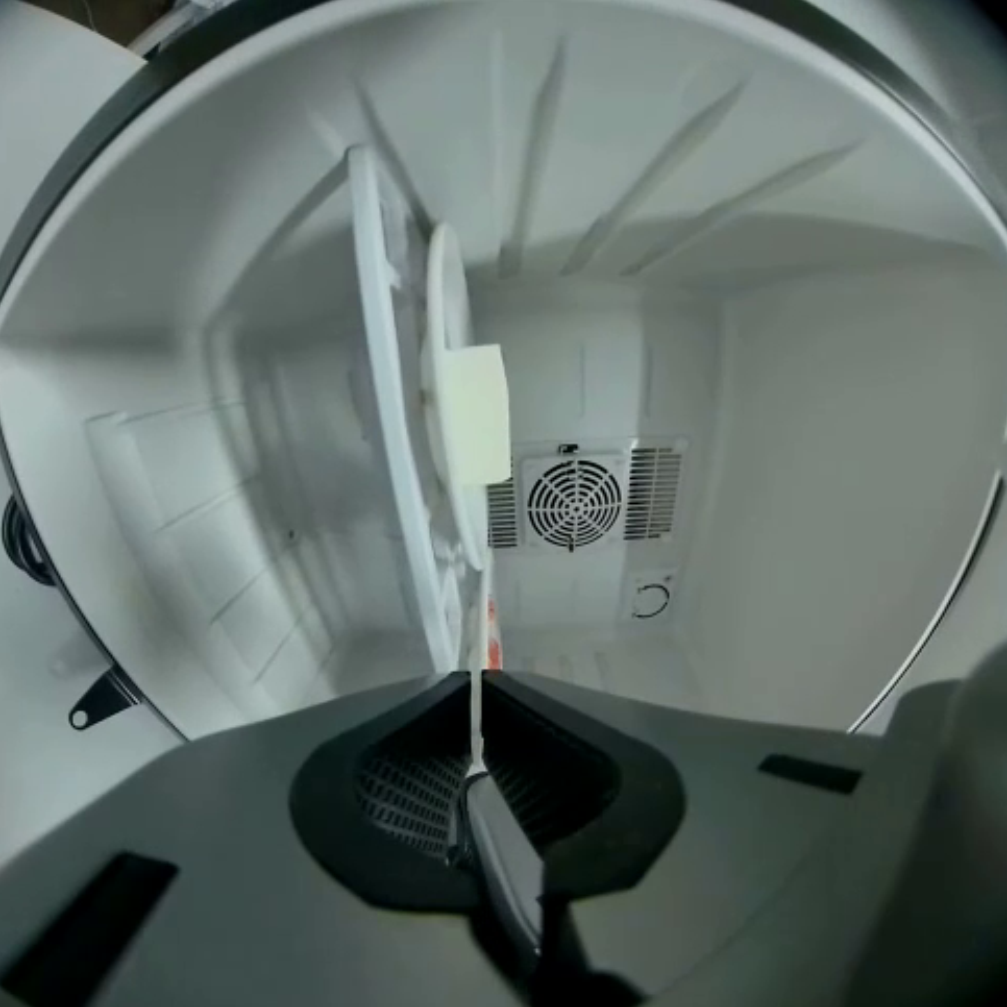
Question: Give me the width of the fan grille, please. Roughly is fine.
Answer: Width-wise, the fan grille comes in at 8 cm.

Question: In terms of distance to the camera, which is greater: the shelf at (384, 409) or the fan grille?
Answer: Of the shelf and the fan grille, the one with the larger depth is the fan grille.

